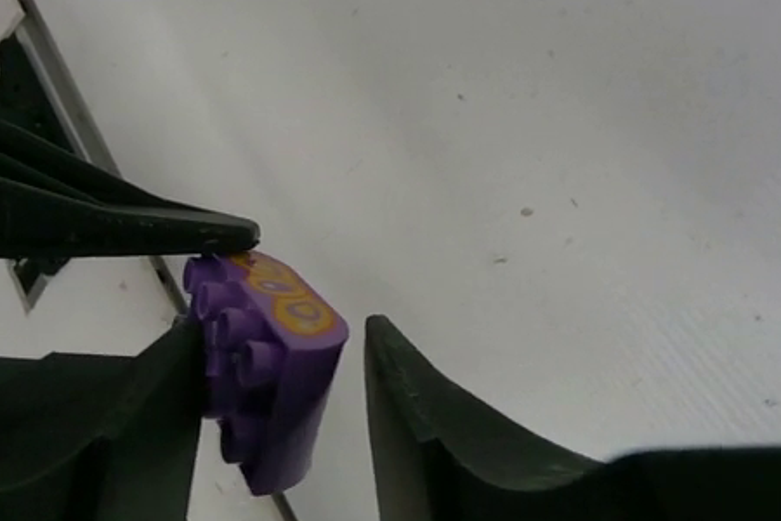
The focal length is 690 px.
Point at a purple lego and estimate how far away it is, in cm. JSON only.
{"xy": [276, 337], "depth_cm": 13.2}
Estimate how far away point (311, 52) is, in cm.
40.7
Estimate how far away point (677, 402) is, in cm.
29.7
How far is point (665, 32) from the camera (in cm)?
30.8
